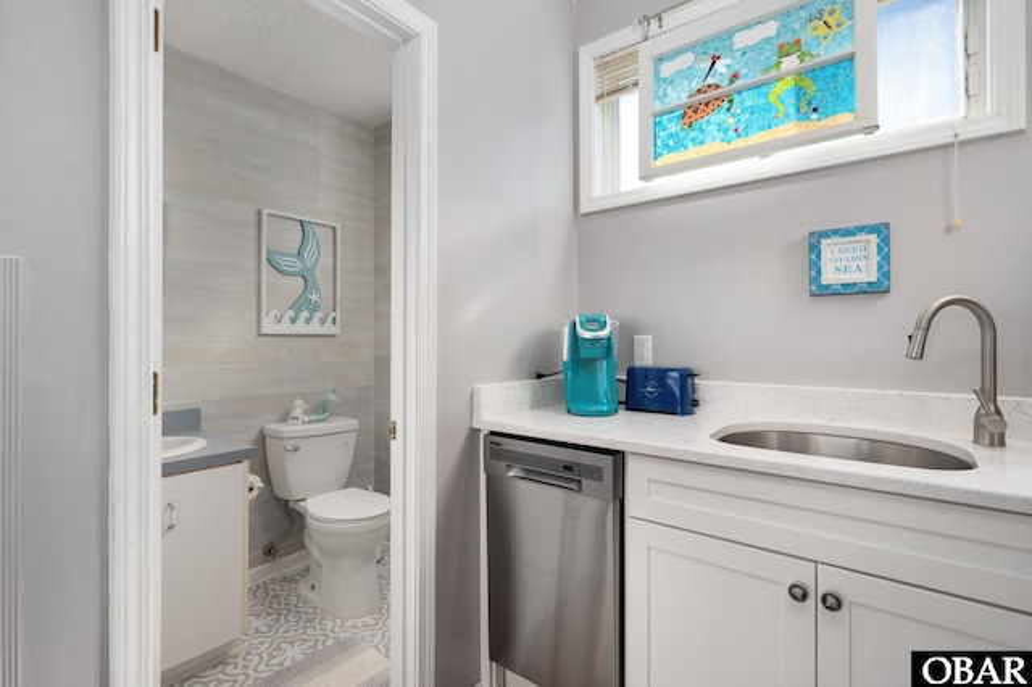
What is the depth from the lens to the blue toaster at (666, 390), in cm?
171.9
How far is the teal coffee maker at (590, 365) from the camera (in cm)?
165.6
